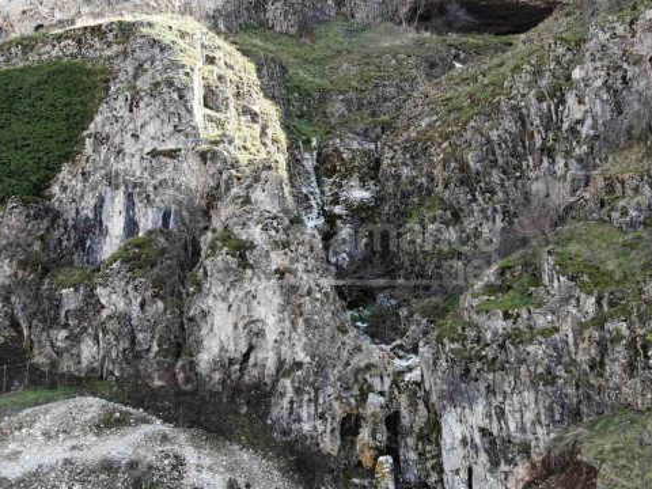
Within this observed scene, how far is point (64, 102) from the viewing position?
48.8 m

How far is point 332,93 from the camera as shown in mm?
60524

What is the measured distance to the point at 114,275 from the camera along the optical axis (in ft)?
137

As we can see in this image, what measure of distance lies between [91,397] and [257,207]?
12.6 metres

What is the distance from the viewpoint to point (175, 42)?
161ft

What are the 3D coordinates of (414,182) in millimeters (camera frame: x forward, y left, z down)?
(47496, -5549, -3852)

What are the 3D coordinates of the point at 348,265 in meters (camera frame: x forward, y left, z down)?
(45.49, -1.34, 1.25)

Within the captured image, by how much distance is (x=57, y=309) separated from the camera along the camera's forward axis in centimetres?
4262

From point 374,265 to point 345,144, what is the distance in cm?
1226

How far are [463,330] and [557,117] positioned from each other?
16.8m

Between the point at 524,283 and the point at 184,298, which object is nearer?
the point at 524,283

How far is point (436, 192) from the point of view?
45624 mm

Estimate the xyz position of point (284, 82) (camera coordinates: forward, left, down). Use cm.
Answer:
(6100, 327, -1288)

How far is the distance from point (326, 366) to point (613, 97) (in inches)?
811

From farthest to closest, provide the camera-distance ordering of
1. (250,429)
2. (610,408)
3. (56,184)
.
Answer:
(56,184) > (250,429) > (610,408)

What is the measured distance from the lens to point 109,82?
48701 mm

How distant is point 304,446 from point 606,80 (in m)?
24.5

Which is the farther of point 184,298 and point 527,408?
point 184,298

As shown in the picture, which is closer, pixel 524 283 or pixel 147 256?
pixel 524 283

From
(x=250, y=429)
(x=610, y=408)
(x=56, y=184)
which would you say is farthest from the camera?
(x=56, y=184)

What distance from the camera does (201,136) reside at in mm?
45373

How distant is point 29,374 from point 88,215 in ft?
32.3

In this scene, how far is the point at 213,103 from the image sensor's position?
48.5 meters
